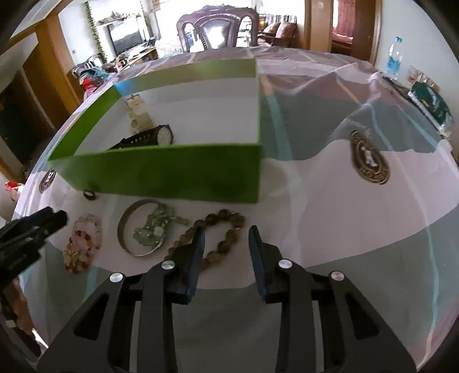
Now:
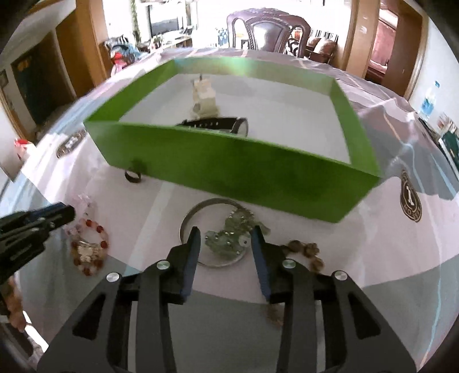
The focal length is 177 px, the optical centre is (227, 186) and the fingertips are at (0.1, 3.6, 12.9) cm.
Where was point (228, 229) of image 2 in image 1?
[148, 224]
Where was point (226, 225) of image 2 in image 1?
[148, 220]
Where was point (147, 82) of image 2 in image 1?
[94, 111]
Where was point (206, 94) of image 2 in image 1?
[140, 110]
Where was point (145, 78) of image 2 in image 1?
[91, 108]
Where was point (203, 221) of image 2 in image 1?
[135, 220]
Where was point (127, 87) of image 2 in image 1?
[77, 121]
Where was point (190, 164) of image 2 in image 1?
[126, 177]
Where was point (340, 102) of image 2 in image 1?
[257, 82]
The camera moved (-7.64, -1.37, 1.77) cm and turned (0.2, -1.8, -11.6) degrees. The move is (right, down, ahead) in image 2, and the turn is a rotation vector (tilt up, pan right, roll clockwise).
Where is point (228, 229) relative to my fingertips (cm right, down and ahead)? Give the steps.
Same point in image 1: (148, 224)
Lens distortion: too large to triangulate
Depth ≈ 14.4 cm
Right of the camera = (x - centre x) * depth / focal length = (228 - 227) * 14.4 / 177 = 0.1 cm
Down from the camera = (y - centre y) * depth / focal length = (229 - 186) * 14.4 / 177 = 3.5 cm
From the fingertips = (right, down, depth) - fingertips = (0.1, 3.5, 14.4) - (0.1, 3.6, 12.9) = (0.0, -0.1, 1.5) cm
Between the fingers? maybe
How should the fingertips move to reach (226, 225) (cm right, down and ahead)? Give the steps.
Same point in image 1: (148, 220)
Lens distortion: too large to triangulate
Depth ≈ 14.7 cm
Right of the camera = (x - centre x) * depth / focal length = (226 - 227) * 14.7 / 177 = -0.1 cm
Down from the camera = (y - centre y) * depth / focal length = (225 - 186) * 14.7 / 177 = 3.2 cm
From the fingertips = (right, down, depth) - fingertips = (-0.1, 3.2, 14.7) - (0.1, 3.6, 12.9) = (-0.2, -0.4, 1.8) cm
Between the fingers? no
